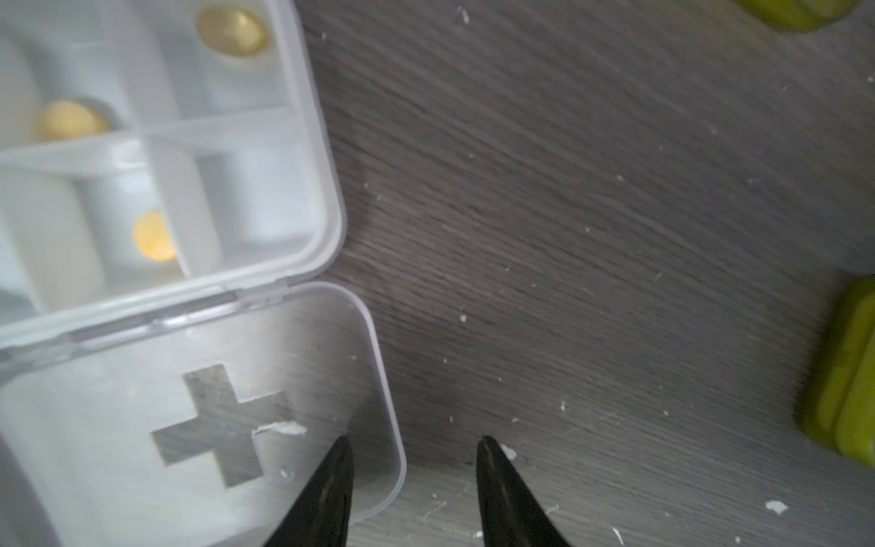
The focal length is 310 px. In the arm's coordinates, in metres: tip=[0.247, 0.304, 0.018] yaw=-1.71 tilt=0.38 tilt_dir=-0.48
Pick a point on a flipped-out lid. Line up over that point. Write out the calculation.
Flipped-out lid: at (174, 418)
Where the gripper would land: (424, 438)
Offset right in the picture ≈ -0.073 m
Offset up in the picture ≈ 0.012 m
Picture right, in the arm's axes = (cos(yaw), sin(yaw)) = (cos(-1.71), sin(-1.71)) = (-0.139, -0.990)
Picture up, in the arm's axes = (-sin(yaw), cos(yaw)) = (0.990, -0.139)
Move = offset right · picture right + offset up · picture up = -0.073 · (-0.139, -0.990) + 0.012 · (0.990, -0.139) = (0.022, 0.071) m
New position = tip + move = (0.247, 0.304) + (0.022, 0.071) = (0.269, 0.375) m
Length of the move = √(0.022² + 0.071²) = 0.074 m
Lined up before the move (within 0.02 m)? 0.074 ≥ 0.02, so no
